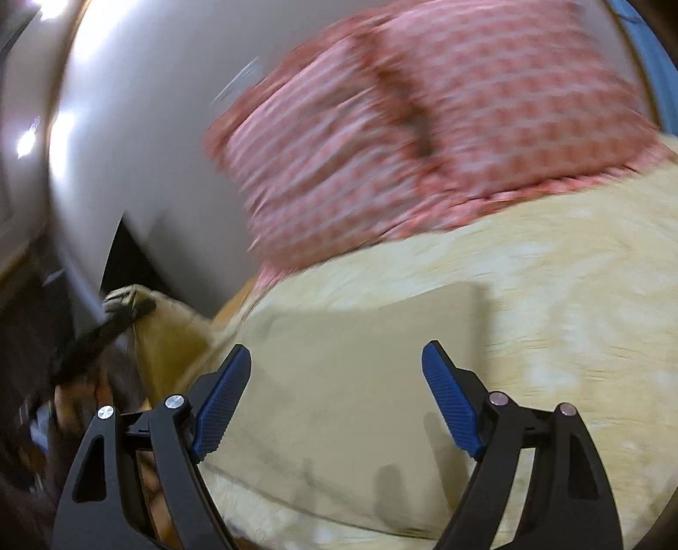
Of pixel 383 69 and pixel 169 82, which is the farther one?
pixel 169 82

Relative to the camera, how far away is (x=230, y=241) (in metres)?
0.864

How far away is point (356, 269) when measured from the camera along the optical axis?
0.440m

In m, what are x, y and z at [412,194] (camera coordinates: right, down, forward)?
(0.127, -0.139, 0.431)

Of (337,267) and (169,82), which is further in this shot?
(169,82)

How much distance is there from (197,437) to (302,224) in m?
0.501

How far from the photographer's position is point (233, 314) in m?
0.630

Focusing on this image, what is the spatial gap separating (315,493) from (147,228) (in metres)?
1.305

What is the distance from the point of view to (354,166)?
45.2 cm

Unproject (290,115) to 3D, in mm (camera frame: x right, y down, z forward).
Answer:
(-97, -324, 465)

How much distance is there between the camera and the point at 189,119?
0.673m

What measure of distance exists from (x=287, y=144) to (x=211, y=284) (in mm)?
772

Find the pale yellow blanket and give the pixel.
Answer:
(575,297)

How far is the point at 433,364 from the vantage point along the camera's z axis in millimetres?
104

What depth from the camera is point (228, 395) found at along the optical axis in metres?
0.087

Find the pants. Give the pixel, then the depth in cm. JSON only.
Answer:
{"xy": [355, 366], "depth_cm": 24.9}

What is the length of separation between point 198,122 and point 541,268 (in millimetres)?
926

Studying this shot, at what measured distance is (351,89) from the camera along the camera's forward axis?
0.404 m

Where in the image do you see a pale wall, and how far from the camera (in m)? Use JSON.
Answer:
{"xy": [142, 146], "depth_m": 0.782}

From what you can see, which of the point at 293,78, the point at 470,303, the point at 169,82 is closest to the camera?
the point at 470,303
